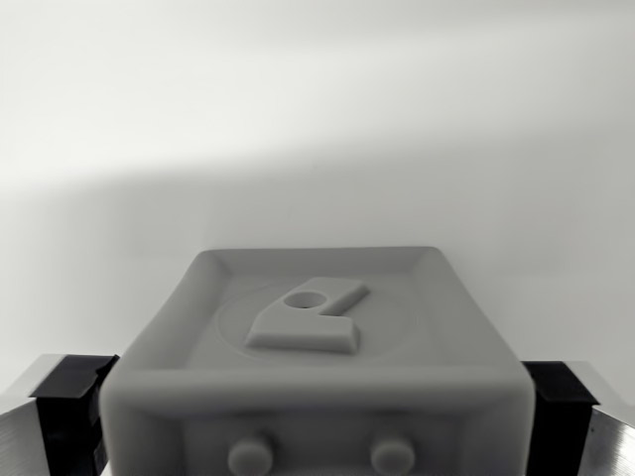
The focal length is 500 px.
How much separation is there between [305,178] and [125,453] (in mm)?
63

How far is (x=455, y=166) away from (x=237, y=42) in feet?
0.171

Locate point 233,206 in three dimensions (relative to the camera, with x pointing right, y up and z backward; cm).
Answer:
(-2.0, 0.7, -11.1)

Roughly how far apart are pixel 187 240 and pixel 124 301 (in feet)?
0.072

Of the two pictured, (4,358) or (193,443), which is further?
(4,358)

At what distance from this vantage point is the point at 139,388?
0.218 ft

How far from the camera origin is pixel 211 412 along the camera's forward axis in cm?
6.7

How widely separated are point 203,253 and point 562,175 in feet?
0.261

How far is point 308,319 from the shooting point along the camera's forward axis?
8.2cm

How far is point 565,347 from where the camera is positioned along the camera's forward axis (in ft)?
0.396

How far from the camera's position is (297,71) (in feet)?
0.338

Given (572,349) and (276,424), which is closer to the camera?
(276,424)

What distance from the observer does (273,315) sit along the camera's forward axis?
0.274ft

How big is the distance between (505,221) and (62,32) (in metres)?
0.101

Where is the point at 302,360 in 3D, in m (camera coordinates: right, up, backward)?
(-0.003, -0.018, -0.076)

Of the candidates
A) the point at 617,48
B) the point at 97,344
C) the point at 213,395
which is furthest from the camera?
the point at 97,344

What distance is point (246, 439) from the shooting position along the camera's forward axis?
0.068 meters

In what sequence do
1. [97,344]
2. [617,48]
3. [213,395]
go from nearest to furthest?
1. [213,395]
2. [617,48]
3. [97,344]

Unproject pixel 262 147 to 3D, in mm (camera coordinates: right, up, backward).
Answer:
(-13, 20, -108)

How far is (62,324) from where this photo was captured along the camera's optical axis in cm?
12.0

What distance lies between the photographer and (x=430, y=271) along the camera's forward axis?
4.11 inches

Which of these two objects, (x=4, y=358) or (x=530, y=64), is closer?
(x=530, y=64)
